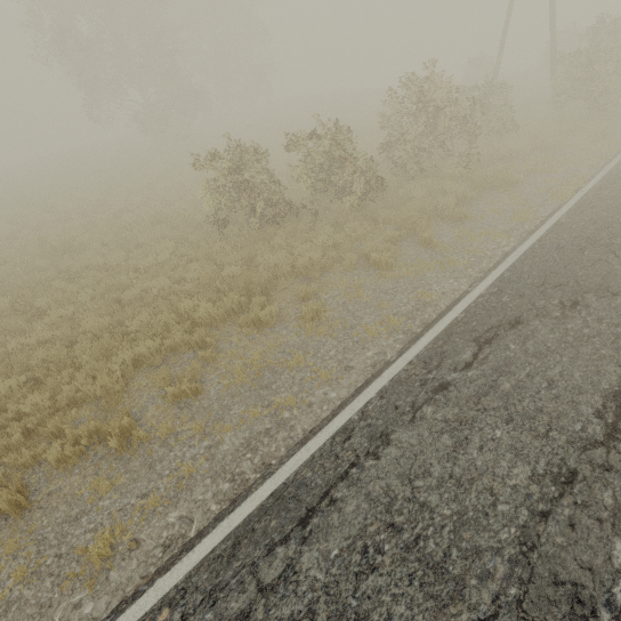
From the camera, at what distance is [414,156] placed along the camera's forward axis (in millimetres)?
12615

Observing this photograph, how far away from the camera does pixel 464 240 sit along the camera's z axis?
8.96 m

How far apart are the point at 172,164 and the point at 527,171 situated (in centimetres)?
1924

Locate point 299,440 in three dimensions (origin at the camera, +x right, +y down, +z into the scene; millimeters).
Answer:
(-159, 1755, 5074)

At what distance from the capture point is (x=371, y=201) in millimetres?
11365

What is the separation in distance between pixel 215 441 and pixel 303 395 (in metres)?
1.45

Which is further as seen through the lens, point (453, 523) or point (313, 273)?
point (313, 273)

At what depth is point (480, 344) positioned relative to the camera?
19.3 ft

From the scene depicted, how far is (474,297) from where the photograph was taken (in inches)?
273

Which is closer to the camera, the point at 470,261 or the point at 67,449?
the point at 67,449

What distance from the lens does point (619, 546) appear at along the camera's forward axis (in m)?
3.51

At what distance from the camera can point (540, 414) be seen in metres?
4.69

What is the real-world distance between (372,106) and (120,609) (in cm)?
3296

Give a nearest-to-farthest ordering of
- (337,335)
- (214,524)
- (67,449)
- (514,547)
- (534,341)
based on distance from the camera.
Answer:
(514,547)
(214,524)
(67,449)
(534,341)
(337,335)

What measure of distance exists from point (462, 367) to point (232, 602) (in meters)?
4.06

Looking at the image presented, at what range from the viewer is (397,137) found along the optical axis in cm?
1244

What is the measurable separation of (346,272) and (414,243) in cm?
208

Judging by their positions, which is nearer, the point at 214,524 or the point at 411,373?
the point at 214,524

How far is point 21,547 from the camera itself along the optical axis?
4342 mm

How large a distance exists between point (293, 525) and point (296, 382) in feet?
7.45

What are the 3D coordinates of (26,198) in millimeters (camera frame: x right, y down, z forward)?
(-16751, -6664, 20388)

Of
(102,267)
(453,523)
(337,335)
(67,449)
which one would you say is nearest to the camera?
(453,523)
